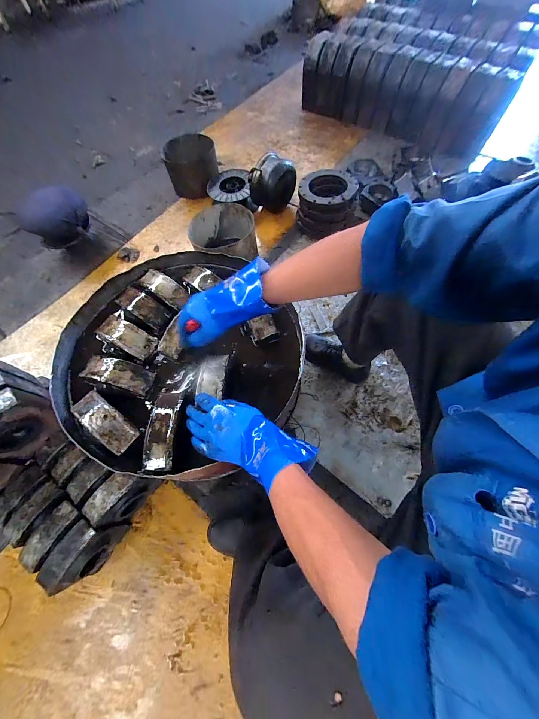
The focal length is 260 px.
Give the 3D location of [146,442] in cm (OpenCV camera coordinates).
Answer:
(-24.2, 16.2, 50.8)

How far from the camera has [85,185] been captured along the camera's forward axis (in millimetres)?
1821

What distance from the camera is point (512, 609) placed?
154 mm

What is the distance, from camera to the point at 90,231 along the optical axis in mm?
1379

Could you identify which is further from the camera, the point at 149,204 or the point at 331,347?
the point at 149,204

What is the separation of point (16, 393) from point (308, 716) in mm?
827

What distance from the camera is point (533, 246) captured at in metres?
0.22

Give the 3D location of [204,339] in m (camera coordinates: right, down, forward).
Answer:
(-0.122, -0.038, 0.485)

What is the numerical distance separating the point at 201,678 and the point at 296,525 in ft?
2.57

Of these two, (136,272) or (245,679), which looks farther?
(136,272)

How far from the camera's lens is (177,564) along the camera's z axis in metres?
0.78

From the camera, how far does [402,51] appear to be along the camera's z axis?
1816 millimetres

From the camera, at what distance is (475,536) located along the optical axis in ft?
0.67

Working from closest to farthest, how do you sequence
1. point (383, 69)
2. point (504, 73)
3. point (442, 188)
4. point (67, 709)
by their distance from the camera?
point (67, 709) < point (442, 188) < point (504, 73) < point (383, 69)

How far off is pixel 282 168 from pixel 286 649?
160.4 cm

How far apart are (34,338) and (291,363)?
1148mm

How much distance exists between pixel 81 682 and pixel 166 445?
0.76 m

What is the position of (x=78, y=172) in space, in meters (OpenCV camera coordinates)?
(-1.298, -1.272, 1.757)

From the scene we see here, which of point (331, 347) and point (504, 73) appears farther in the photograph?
point (504, 73)

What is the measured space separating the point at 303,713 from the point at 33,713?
35.69 inches

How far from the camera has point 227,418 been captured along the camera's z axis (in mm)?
460

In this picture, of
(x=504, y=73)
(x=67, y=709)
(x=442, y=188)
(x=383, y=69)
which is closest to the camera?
(x=67, y=709)

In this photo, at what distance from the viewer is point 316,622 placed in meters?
0.31
